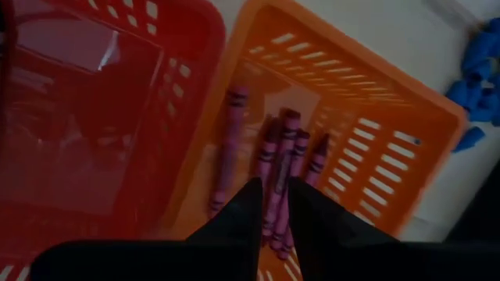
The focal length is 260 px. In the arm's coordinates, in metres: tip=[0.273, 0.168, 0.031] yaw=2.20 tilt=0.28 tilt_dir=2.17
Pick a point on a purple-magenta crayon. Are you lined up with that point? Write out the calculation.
Purple-magenta crayon: at (277, 176)
Going straight down, the gripper lands at: (252, 150)
Gap right in the picture ≈ 0.014 m
Gap up in the picture ≈ -0.016 m
Picture right, in the arm's axes = (cos(yaw), sin(yaw)) = (cos(2.20), sin(2.20)) = (-0.589, 0.808)
Picture up, in the arm's axes = (-sin(yaw), cos(yaw)) = (-0.808, -0.589)
Move = gap right × picture right + gap up × picture up = 0.014 × (-0.589, 0.808) + (-0.016) × (-0.808, -0.589) = (0.005, 0.021) m
Goal = tip + move = (0.273, 0.168) + (0.005, 0.021) = (0.278, 0.189) m
Distance to move = √(0.005² + 0.021²) = 0.022 m
Lined up (within 0.02 m)? 0.022 ≥ 0.02, so no
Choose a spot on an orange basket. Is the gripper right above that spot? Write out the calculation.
Orange basket: at (391, 117)
Going straight down, the gripper lands at: (252, 150)
Gap right in the picture ≈ 0.070 m
Gap up in the picture ≈ 0.020 m
Picture right, in the arm's axes = (cos(yaw), sin(yaw)) = (cos(2.20), sin(2.20)) = (-0.589, 0.808)
Picture up, in the arm's axes = (-sin(yaw), cos(yaw)) = (-0.808, -0.589)
Move = gap right × picture right + gap up × picture up = 0.070 × (-0.589, 0.808) + 0.020 × (-0.808, -0.589) = (-0.057, 0.045) m
Goal = tip + move = (0.273, 0.168) + (-0.057, 0.045) = (0.216, 0.213) m
Distance to move = √((-0.057)² + 0.045²) = 0.073 m
Lined up (within 0.02 m)? 0.073 ≥ 0.02, so no
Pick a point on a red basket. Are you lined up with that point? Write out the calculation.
Red basket: at (118, 94)
Going straight down, the gripper lands at: (252, 150)
Gap right in the picture ≈ -0.064 m
Gap up in the picture ≈ 0.035 m
Picture right, in the arm's axes = (cos(yaw), sin(yaw)) = (cos(2.20), sin(2.20)) = (-0.589, 0.808)
Picture up, in the arm's axes = (-sin(yaw), cos(yaw)) = (-0.808, -0.589)
Move = gap right × picture right + gap up × picture up = -0.064 × (-0.589, 0.808) + 0.035 × (-0.808, -0.589) = (0.009, -0.072) m
Goal = tip + move = (0.273, 0.168) + (0.009, -0.072) = (0.282, 0.096) m
Distance to move = √(0.009² + (-0.072)²) = 0.073 m
Lined up (within 0.02 m)? 0.073 ≥ 0.02, so no
